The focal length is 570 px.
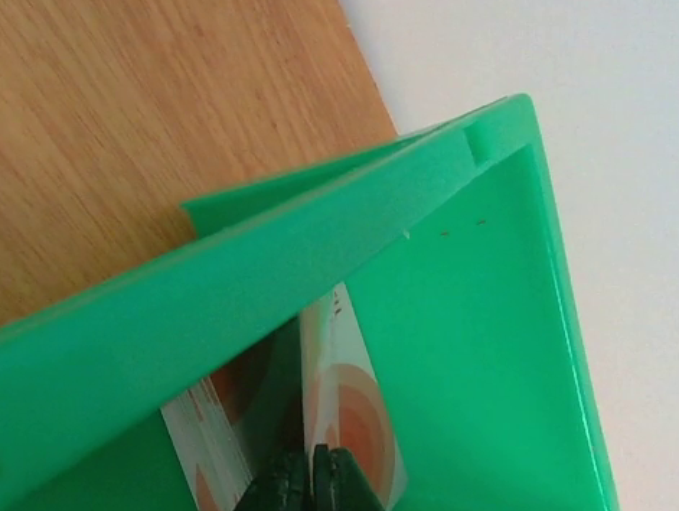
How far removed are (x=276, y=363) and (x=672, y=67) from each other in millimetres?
151

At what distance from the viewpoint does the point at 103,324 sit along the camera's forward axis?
0.138ft

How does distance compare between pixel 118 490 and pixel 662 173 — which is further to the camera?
pixel 662 173

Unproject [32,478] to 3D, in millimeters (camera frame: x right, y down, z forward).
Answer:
(-21, 15, 36)

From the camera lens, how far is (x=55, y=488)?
0.11m

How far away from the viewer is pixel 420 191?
0.08m

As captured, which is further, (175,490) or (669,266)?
(669,266)

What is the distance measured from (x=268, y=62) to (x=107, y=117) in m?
0.07

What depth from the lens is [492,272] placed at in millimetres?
135

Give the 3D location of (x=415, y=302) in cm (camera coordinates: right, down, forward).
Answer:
(2.0, 1.2, 14.9)

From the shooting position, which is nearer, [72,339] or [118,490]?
[72,339]

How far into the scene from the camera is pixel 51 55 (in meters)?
0.12

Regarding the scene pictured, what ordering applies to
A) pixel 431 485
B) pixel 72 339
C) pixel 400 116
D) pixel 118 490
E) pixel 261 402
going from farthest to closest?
1. pixel 400 116
2. pixel 431 485
3. pixel 261 402
4. pixel 118 490
5. pixel 72 339

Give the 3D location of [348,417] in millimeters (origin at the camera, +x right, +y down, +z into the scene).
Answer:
(2, 45, 156)

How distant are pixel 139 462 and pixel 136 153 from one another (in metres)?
0.07

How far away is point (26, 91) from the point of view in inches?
4.59

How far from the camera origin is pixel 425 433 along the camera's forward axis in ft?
0.53

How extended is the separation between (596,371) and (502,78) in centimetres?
14.8

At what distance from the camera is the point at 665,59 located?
0.18 m

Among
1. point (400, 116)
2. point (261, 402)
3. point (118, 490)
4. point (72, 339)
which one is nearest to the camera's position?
point (72, 339)

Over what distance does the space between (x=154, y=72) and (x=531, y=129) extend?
9.3 centimetres

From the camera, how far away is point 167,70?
0.483ft

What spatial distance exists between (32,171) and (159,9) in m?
0.06
